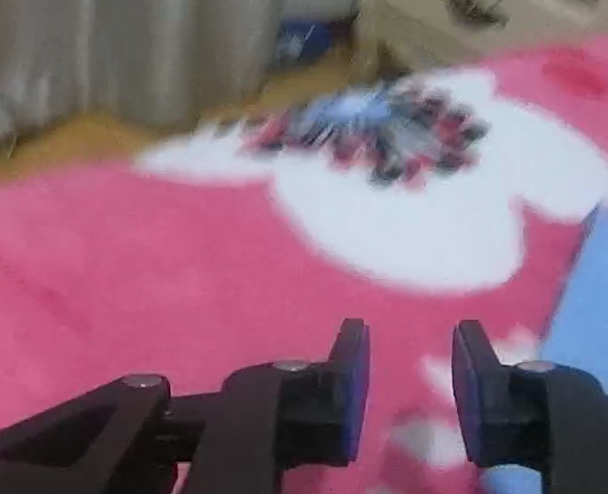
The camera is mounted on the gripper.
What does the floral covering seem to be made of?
It seems to be made of soft fabric.

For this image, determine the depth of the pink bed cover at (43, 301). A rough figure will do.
around 192 millimeters

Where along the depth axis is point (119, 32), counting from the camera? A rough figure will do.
around 1065 millimeters

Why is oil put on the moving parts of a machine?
Oil reduces friction, so the parts move smoothly and wear out more slowly.

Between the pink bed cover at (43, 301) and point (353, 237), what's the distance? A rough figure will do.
around 108 millimeters

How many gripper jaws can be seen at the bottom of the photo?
Two jaws

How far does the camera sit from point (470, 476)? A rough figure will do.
around 170 millimeters

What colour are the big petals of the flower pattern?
The big petals are white.

